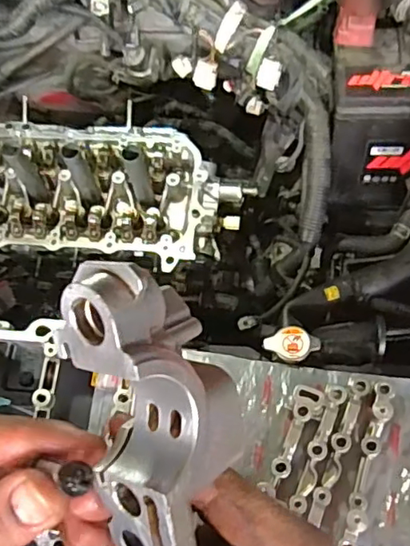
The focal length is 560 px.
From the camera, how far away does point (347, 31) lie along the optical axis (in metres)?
0.723

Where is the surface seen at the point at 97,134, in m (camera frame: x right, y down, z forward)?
(-0.162, -0.198, 0.912)

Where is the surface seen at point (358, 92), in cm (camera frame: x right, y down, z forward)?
(18.1, -20.1, 70.7)

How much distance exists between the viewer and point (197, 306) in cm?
89.6

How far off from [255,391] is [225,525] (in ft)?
1.404

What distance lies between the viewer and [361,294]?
71.3 cm

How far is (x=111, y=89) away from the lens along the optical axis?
120.8 centimetres

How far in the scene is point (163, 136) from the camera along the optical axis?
0.874 m

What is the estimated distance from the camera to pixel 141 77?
1128mm

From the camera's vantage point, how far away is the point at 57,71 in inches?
46.87

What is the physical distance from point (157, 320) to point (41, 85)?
1.162 m

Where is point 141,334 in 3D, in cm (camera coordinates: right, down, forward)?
(-1.6, 1.7, 14.2)

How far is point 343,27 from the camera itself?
2.369ft

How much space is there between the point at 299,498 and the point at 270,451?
0.194ft

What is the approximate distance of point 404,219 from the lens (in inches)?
31.50

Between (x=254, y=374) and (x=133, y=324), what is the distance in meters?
0.494
